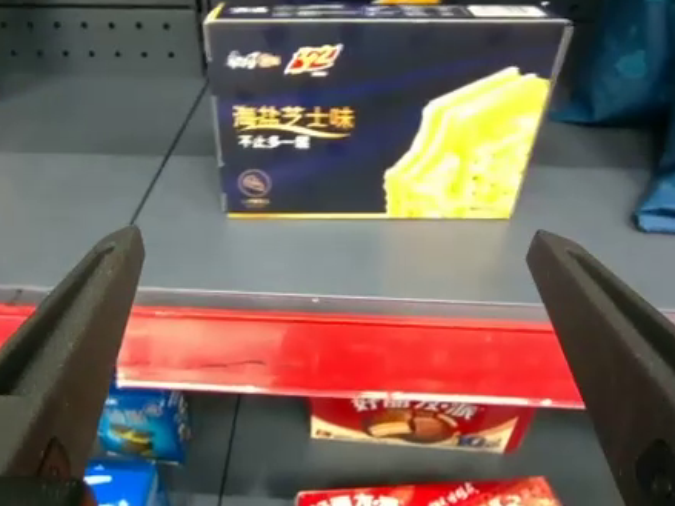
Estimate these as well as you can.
Please tell me the depth of the dark biscuit box at (x=386, y=114) as seen from the camera.
10.7 in.
Along the viewing direction, how far away is pixel (x=518, y=306)?
9.8 in.
Is pixel (x=65, y=389) nearer the camera than pixel (x=645, y=233) is? Answer yes or no.
Yes.
What's the camera depth reading for pixel (x=446, y=423)?
24.0 in.
From the camera, how far is pixel (x=111, y=149)?
14.0 in.
how far away is the dark biscuit box at (x=386, y=114) from pixel (x=93, y=105)
11.0 in.
Judging from the image, how far is pixel (x=65, y=389) from pixel (x=446, y=423)?
23.2 in.
Estimate the distance from the camera to pixel (x=99, y=31).
17.6 in.
